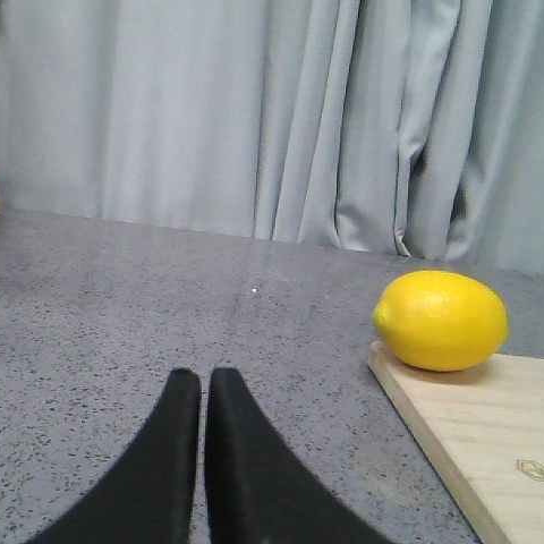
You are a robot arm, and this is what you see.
open gripper how much for the lemon located at <440, 320>?
Answer:
The lemon located at <440, 320> has a width of 8.3 centimetres.
I'd like the distance from the camera to the lemon located at <440, 320>.
Answer:
Looking through the camera, the lemon located at <440, 320> is about 34.3 centimetres away.
